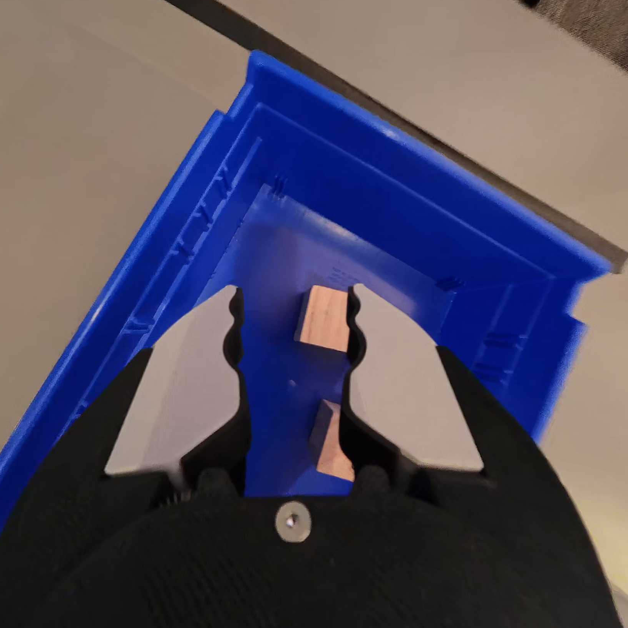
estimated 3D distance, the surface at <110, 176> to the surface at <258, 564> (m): 0.27
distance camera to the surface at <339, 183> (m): 0.20
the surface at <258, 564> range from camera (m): 0.05
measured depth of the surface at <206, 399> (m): 0.08
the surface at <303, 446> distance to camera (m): 0.24
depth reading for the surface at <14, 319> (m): 0.21
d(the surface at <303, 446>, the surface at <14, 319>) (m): 0.23
